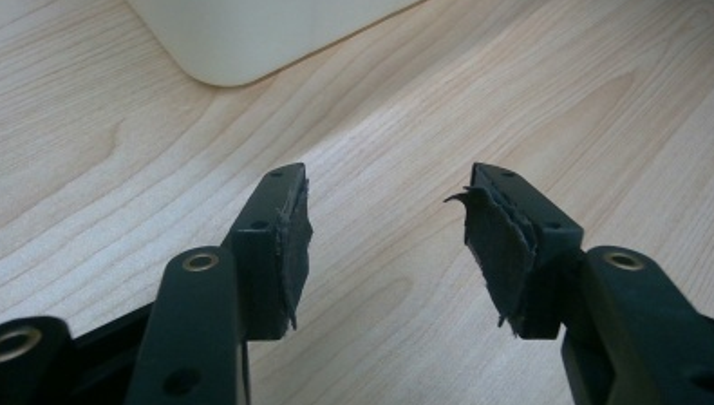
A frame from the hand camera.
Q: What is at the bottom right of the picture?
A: It is one of the gripper's black fingers, with a worn, ragged pad on its inner side.
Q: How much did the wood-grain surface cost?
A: The photo doesn't show what the surface cost, so I can't tell.
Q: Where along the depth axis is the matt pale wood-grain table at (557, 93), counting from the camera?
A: From the viewpoint of this photo, the matt pale wood-grain table at (557, 93) is 21.3 cm away.
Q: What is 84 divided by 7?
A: It's 12.
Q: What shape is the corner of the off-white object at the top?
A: The corner is rounded.
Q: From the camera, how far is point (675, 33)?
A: Relative to the camera, point (675, 33) sits at a depth of 25.1 cm.
